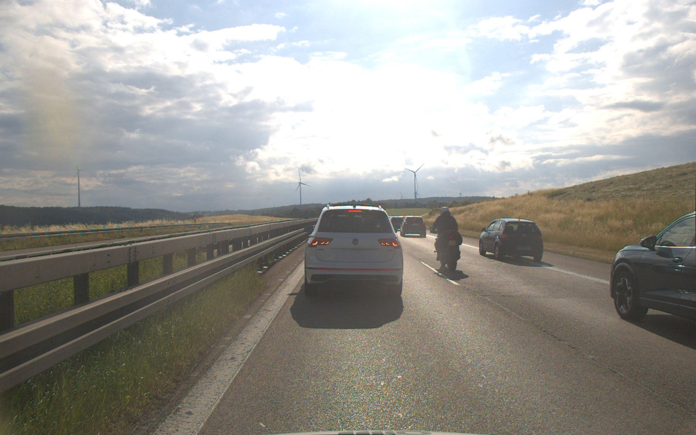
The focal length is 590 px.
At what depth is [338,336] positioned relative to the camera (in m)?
7.37

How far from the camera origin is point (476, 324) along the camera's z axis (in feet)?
26.8

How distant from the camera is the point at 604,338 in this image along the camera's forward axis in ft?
24.4

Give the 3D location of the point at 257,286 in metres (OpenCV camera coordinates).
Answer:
(-1.79, 1.29, 10.96)

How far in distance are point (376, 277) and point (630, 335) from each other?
403 cm

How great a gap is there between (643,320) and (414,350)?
4.06 metres

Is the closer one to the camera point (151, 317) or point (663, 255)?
point (151, 317)

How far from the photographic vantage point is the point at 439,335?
295 inches

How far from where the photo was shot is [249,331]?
762 cm

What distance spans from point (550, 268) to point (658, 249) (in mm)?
10010

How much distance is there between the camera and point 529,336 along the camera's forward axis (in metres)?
7.42

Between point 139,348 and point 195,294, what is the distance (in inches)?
112

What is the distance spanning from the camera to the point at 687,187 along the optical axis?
5993 cm

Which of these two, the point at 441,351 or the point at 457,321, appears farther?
the point at 457,321

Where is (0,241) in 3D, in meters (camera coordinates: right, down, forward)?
(-16.68, 1.24, 27.63)

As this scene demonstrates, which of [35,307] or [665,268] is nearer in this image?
[35,307]

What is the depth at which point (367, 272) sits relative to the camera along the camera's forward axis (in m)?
10.2

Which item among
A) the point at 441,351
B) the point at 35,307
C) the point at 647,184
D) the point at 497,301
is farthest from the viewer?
the point at 647,184

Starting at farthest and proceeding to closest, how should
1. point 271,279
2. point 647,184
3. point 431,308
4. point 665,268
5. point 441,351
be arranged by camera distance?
point 647,184
point 271,279
point 431,308
point 665,268
point 441,351

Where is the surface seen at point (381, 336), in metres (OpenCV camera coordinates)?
(0.35, 1.47, 7.36)

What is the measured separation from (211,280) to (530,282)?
26.5 feet

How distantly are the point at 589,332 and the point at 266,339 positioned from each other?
4171 mm

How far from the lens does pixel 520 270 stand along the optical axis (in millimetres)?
16506
